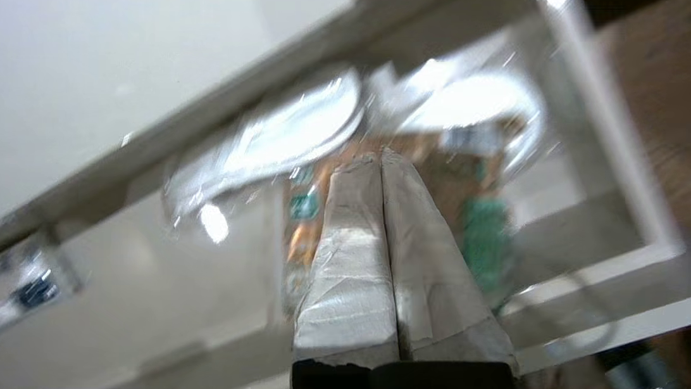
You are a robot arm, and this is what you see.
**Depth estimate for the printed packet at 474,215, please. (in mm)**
Somewhere near 362 mm.

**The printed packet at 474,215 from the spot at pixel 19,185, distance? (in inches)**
15.3 in

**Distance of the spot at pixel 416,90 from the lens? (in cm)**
The camera is 45.8 cm from the spot at pixel 416,90.

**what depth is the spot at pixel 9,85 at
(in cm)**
31.9 cm, roughly.

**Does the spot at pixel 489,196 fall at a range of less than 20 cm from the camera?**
No.

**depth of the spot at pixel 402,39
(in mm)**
Roughly 451 mm from the viewpoint.

